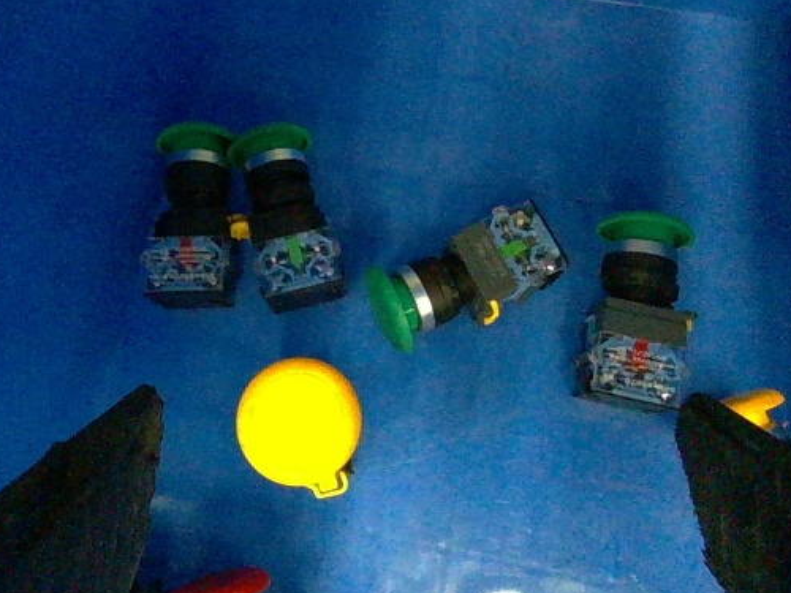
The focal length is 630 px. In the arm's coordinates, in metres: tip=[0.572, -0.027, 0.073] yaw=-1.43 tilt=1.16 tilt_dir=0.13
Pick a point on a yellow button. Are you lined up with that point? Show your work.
Yellow button: at (299, 423)
Going straight down, the gripper lands at: (349, 589)
Error right in the picture ≈ -0.020 m
Error up in the picture ≈ 0.032 m
Picture right, in the arm's axes = (cos(yaw), sin(yaw)) = (cos(-1.43), sin(-1.43)) = (0.140, -0.990)
Picture up, in the arm's axes = (-sin(yaw), cos(yaw)) = (0.990, 0.140)
Move = error right × picture right + error up × picture up = -0.020 × (0.140, -0.990) + 0.032 × (0.990, 0.140) = (0.029, 0.024) m
Target = tip + move = (0.572, -0.027) + (0.029, 0.024) = (0.601, -0.003) m
Distance to move = √(0.029² + 0.024²) = 0.038 m
Lined up (within 0.02 m)? 0.038 ≥ 0.02, so no
